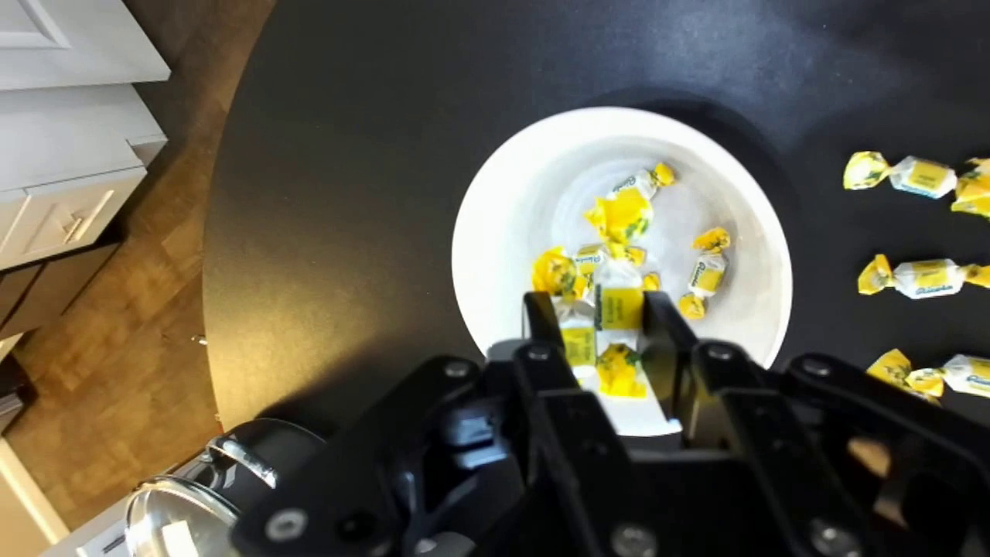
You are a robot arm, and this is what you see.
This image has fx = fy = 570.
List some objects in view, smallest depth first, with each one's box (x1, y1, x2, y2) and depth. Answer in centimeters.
- white bowl: [452, 108, 792, 366]; 31.1 cm
- black pot: [126, 418, 324, 557]; 51.5 cm
- glass pot lid: [126, 476, 237, 557]; 51.6 cm
- white cabinet: [0, 0, 169, 90]; 127.1 cm
- white cabinet: [0, 190, 27, 241]; 129.4 cm
- white cabinet: [0, 167, 146, 268]; 150.3 cm

